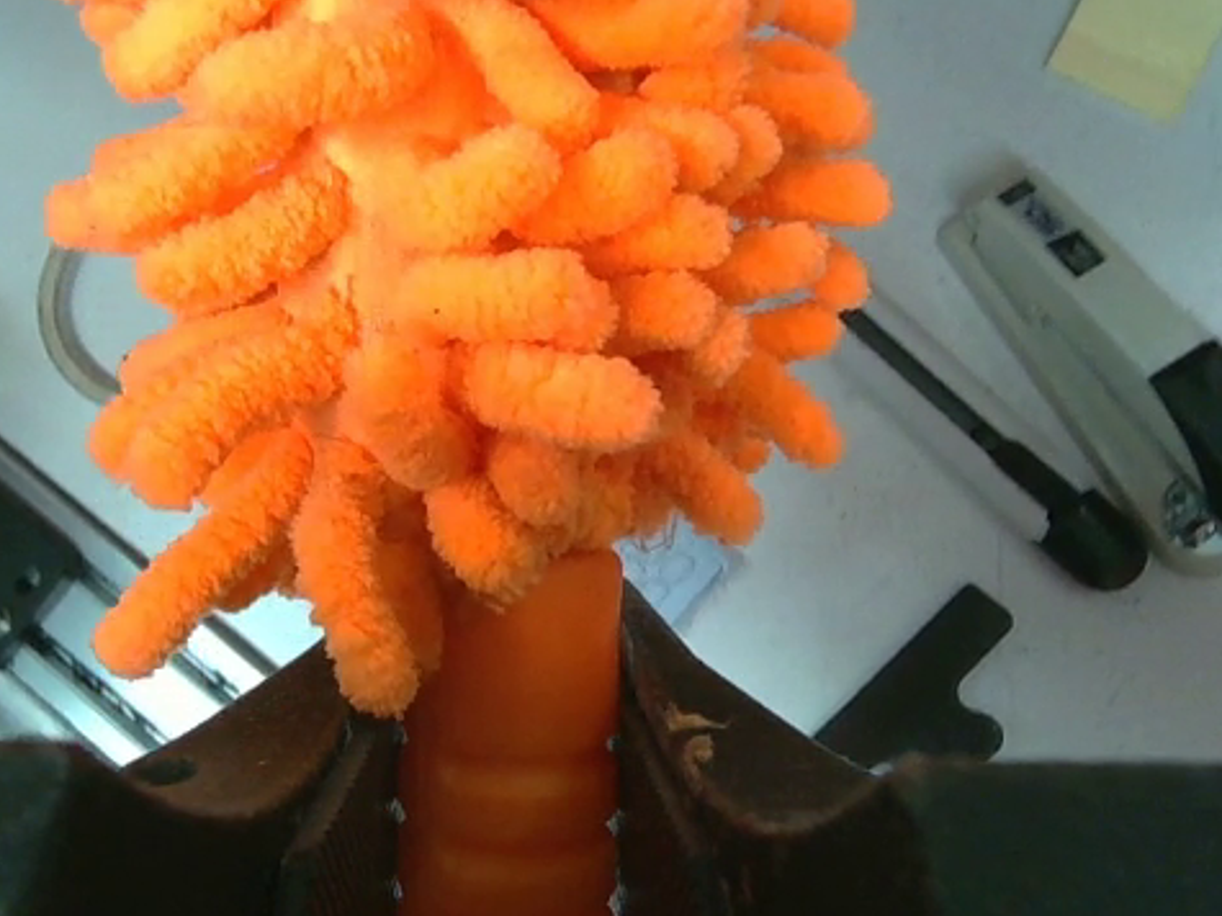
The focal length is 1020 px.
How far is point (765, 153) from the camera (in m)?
0.100
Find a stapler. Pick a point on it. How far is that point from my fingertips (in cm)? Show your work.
Where the fingertips would meet: at (513, 593), depth ≈ 14.9 cm
Stapler: at (1200, 451), depth ≈ 31.1 cm
Ahead = object depth - fingertip depth = 31.1 - 14.9 = 16.2 cm
Right of the fingertips ≈ 21.0 cm
Down from the fingertips ≈ -2.4 cm
Total distance = √(ahead² + right² + down²) = √(16.2² + 21.0² + (-2.4)²) = 26.6 cm
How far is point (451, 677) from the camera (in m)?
0.103
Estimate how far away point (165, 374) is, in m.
0.100
